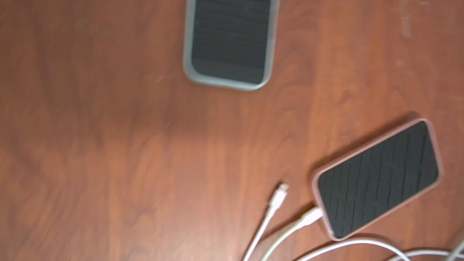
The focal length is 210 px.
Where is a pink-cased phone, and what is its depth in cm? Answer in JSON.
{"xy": [414, 121], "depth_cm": 22.9}
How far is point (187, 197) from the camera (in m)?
0.193
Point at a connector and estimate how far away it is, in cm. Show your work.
Position in the image: (313, 214)
Endpoints: (296, 226), (322, 209)
Apparent span = sqrt((322 - 296)**2 + (226 - 209)**2) = 31 px
Physical span ~ 3.1 cm
Depth = focal length * physical span / apparent span = 210 * 3.1 / 31 = 21.0 cm
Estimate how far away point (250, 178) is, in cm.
20.4
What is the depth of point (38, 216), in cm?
17.0
